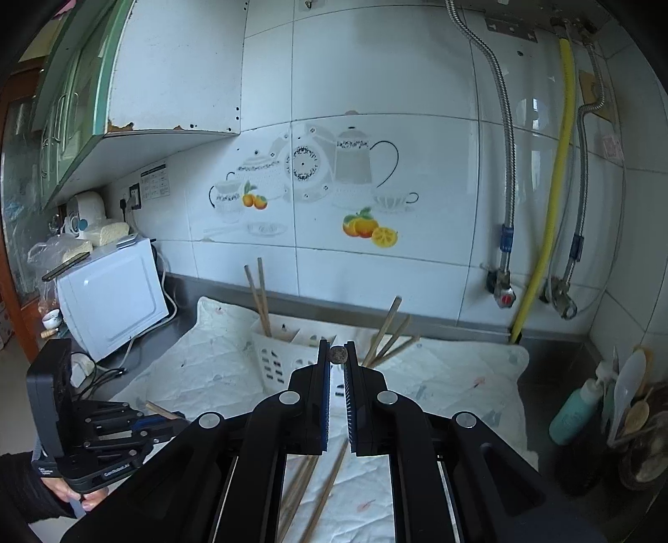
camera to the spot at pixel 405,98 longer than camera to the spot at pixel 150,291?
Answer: No
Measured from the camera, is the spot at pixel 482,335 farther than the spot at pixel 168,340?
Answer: No
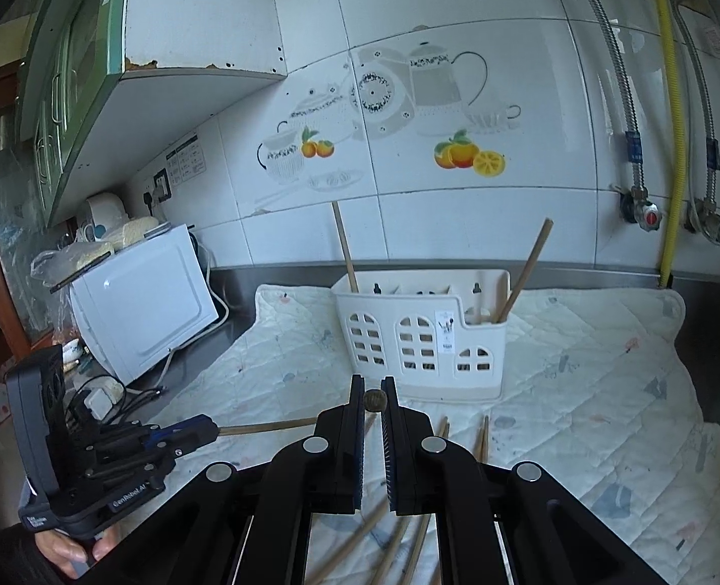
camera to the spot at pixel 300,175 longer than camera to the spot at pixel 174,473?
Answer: Yes
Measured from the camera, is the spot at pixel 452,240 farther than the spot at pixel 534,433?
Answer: Yes
